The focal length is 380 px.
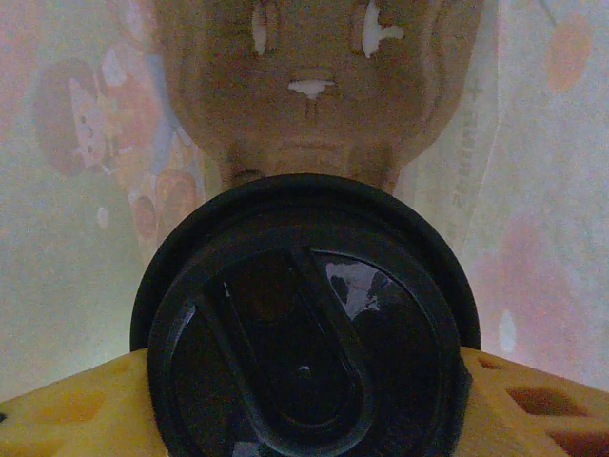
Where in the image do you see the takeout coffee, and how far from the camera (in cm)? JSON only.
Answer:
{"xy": [304, 333], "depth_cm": 8.2}

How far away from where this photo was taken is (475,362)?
80mm

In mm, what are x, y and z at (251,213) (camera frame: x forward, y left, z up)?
(87, 11, 4)

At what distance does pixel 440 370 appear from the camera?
0.081 m

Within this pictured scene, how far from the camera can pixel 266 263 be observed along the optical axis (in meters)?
0.078

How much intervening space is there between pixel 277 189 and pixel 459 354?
2.19 inches

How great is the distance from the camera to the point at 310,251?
7.5 cm

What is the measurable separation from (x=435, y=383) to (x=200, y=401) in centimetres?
5.2

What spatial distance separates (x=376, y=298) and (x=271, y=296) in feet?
0.073

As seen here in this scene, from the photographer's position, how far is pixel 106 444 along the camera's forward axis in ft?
0.206

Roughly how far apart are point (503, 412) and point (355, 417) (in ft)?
0.100

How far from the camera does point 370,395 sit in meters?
0.080

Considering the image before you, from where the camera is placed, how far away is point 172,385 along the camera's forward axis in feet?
0.264

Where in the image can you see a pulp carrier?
(304,86)

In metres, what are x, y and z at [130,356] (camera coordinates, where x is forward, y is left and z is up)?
(0.085, 0.039, -0.029)

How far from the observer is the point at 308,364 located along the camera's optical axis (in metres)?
0.084
